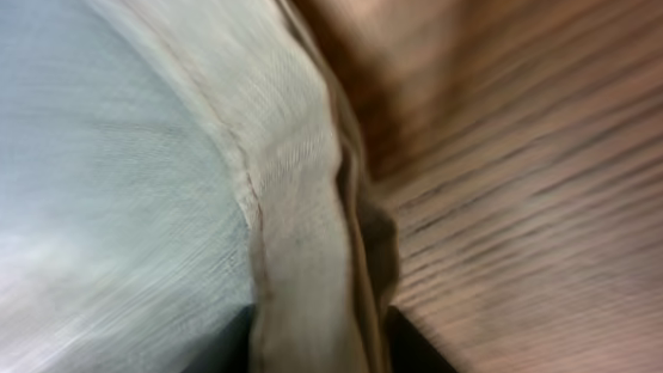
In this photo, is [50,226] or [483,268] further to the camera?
[50,226]

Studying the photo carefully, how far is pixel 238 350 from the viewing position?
0.073 metres

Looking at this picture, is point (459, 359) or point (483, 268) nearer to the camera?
point (483, 268)

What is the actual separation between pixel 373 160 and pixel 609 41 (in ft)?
0.202

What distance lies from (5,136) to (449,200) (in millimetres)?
150

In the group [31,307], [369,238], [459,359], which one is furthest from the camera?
[31,307]

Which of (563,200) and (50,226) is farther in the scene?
(50,226)

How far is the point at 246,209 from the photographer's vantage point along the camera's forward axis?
0.123m

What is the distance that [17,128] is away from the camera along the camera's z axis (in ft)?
0.415

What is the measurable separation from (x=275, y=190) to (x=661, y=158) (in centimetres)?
9.9

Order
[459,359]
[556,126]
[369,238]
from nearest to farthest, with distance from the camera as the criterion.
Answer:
[556,126], [369,238], [459,359]

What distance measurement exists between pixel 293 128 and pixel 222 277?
6.8 centimetres

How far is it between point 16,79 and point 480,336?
174 millimetres

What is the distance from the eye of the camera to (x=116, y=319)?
0.545 ft

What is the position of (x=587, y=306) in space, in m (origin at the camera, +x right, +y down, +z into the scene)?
(0.079, 0.037, 0.121)

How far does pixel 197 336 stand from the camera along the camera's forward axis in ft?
0.527

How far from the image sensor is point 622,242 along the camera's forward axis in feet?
0.358

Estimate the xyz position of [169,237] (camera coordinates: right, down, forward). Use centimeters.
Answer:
(-5.8, 1.8, 13.6)

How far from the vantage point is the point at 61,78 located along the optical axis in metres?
0.114

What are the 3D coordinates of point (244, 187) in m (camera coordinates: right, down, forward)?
(-0.027, 0.000, 0.119)

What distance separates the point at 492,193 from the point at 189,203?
3.70 inches

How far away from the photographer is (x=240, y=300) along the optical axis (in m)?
0.144

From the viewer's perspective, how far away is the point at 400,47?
0.097 metres
